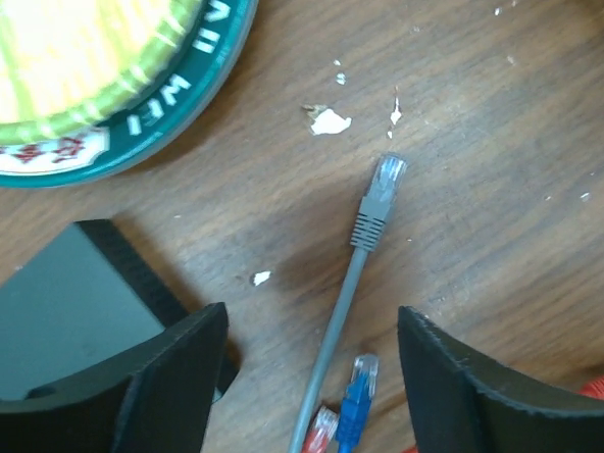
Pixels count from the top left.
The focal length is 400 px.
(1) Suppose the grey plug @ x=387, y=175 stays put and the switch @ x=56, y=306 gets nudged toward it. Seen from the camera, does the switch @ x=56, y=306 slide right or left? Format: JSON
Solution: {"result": "right"}
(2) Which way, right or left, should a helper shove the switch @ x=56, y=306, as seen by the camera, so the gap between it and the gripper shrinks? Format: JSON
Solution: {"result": "right"}
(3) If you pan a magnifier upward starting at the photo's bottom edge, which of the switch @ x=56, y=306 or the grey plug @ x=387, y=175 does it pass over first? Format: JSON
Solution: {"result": "the switch"}
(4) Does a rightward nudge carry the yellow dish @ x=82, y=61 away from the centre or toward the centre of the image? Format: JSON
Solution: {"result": "toward the centre"}
